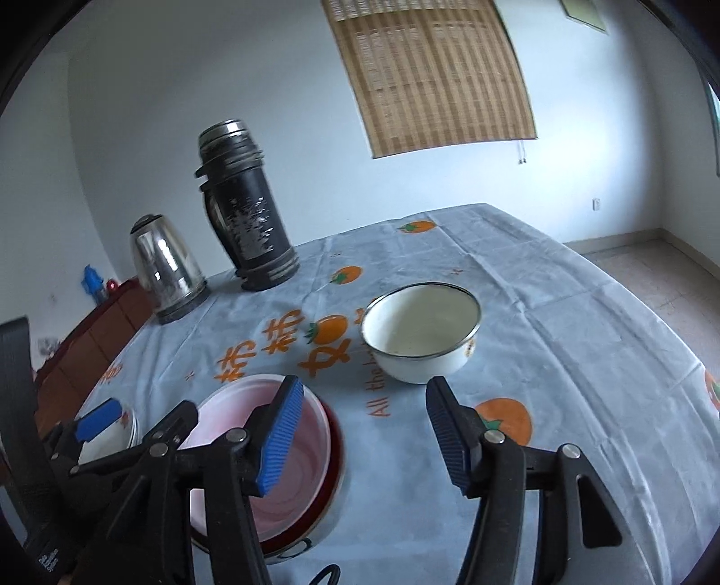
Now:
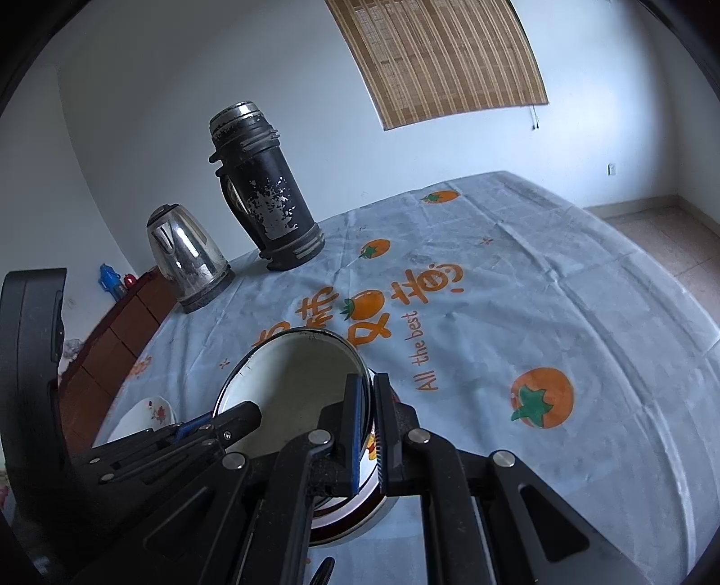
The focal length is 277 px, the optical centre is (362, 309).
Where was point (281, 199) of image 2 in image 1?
[259, 220]
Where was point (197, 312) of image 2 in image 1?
[171, 325]
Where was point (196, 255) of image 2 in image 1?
[175, 269]
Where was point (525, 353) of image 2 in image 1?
[483, 383]
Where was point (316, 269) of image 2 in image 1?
[287, 292]
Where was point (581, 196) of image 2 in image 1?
[564, 231]
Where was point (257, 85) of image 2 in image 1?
[254, 102]
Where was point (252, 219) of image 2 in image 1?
[229, 237]
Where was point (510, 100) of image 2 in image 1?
[499, 134]
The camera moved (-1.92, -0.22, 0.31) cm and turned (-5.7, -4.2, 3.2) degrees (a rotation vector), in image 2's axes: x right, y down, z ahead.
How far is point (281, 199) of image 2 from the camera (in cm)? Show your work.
Same point in image 1: (259, 220)
Lens distortion: too large to triangulate
Estimated depth ≈ 44.8 cm
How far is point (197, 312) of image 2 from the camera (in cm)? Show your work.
Same point in image 1: (171, 325)
Lens distortion: too large to triangulate
Estimated depth ≈ 54.2 cm
